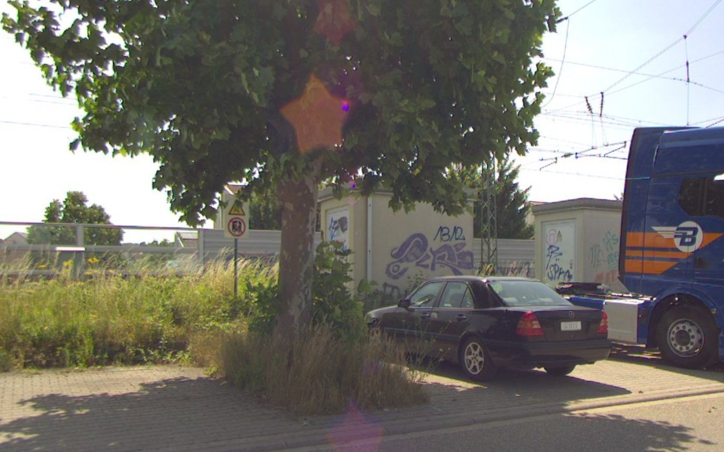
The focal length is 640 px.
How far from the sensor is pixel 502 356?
8019 millimetres

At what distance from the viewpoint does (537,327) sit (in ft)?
25.8

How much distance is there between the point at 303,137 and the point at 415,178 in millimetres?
1850

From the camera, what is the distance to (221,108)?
6.93 m

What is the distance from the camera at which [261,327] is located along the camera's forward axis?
8085 millimetres

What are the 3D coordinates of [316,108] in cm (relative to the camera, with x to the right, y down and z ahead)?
(-57, -140, 799)

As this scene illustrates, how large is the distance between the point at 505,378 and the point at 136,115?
5.76m

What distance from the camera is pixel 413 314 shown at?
7290 mm

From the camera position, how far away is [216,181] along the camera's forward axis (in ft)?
30.0

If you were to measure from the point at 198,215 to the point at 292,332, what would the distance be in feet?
8.95

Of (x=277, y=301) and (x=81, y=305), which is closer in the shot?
(x=277, y=301)

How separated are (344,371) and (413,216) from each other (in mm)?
7223

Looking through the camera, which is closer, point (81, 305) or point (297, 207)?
point (297, 207)

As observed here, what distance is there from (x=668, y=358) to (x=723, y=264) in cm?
171

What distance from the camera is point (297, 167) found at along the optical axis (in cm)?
720

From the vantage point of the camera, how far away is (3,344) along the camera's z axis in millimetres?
9084

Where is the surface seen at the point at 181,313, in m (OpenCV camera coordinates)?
(-3.06, 1.42, 10.67)

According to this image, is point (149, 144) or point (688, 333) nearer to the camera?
point (149, 144)

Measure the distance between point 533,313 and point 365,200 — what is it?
18.7ft

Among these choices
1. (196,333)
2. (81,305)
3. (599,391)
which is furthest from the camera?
(81,305)

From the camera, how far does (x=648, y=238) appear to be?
10668 mm

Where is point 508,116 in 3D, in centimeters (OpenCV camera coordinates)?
(171, -122, 750)

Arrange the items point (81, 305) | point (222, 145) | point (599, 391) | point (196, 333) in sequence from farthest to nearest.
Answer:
1. point (81, 305)
2. point (196, 333)
3. point (222, 145)
4. point (599, 391)
